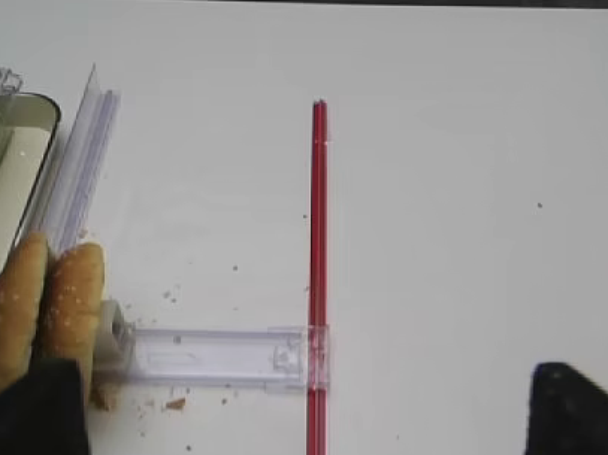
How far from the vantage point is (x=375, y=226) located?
0.493m

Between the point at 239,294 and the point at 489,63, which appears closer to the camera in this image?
the point at 239,294

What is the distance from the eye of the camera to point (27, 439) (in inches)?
3.84

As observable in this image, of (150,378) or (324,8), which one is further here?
(324,8)

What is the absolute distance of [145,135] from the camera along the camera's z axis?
547 mm

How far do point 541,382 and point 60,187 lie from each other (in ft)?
1.484

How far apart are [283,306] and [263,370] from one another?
45 mm

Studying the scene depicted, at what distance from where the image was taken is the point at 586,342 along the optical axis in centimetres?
43.7

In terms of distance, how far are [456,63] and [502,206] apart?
0.162 meters

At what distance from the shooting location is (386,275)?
0.467 m

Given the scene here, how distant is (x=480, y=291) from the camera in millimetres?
459

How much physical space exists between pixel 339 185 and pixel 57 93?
0.240m

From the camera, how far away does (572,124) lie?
22.14 inches

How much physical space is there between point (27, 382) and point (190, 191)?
0.409 metres

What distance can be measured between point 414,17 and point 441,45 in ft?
0.148

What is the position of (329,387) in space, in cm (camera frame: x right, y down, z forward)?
(1.4, 9.1, 41.5)

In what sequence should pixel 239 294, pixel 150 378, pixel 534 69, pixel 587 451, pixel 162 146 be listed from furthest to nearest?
pixel 534 69
pixel 162 146
pixel 239 294
pixel 150 378
pixel 587 451

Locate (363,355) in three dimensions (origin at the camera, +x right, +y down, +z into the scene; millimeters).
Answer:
(35, 75, 428)

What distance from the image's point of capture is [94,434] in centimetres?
39.5

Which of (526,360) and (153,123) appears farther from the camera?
(153,123)

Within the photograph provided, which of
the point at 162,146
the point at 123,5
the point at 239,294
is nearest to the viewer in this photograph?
the point at 239,294

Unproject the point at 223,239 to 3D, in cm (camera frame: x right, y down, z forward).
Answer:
(-5.4, 0.8, 48.3)

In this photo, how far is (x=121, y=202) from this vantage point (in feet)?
1.651
